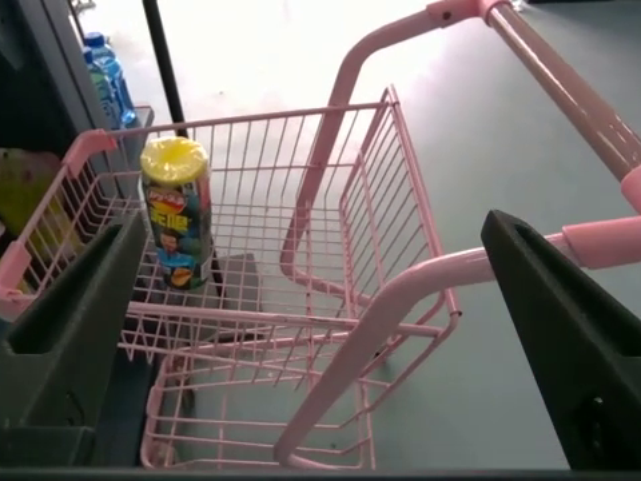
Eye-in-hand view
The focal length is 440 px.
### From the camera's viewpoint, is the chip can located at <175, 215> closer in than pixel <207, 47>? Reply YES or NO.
YES

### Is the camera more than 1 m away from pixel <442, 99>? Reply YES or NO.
YES

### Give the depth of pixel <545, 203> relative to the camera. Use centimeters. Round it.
167 cm

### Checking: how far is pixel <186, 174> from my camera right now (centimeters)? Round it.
44 cm

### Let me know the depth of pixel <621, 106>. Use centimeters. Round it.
211 cm

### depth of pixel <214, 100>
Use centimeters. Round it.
221 cm

